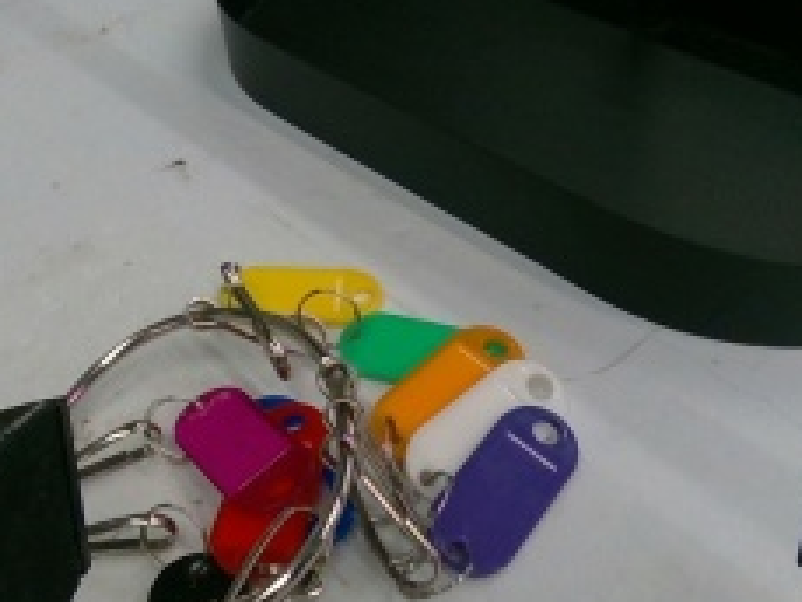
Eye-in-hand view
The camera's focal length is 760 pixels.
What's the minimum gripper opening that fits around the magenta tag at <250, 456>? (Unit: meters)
0.018 meters
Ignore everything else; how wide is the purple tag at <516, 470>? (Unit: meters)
0.021 meters
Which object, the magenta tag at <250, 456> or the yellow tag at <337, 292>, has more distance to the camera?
The yellow tag
